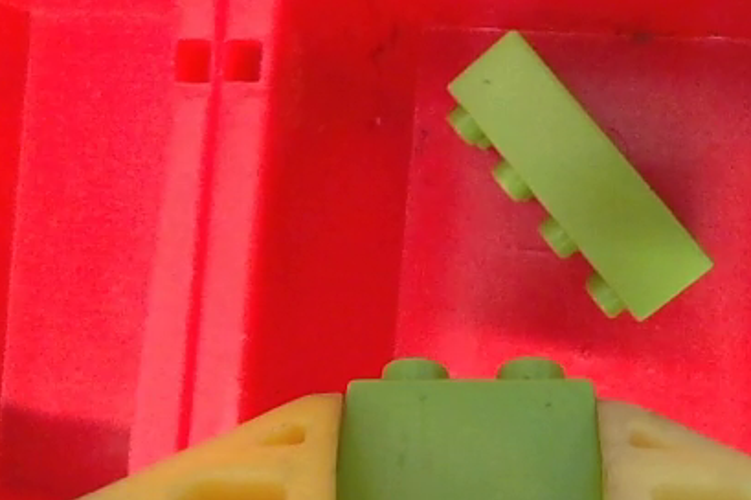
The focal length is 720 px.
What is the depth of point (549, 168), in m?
0.150
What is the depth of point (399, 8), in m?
0.168
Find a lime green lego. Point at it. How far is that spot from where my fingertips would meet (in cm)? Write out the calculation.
Where the fingertips would meet: pixel (471, 442), depth ≈ 9.4 cm
Lime green lego: pixel (515, 109), depth ≈ 15.1 cm
Ahead = object depth − fingertip depth = 15.1 − 9.4 = 5.7 cm
Right of the fingertips ≈ 1.0 cm
Down from the fingertips ≈ -4.9 cm
Straight-line distance = √(ahead² + right² + down²) = √(5.7² + 1.0² + (-4.9)²) = 7.6 cm
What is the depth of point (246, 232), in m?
0.117
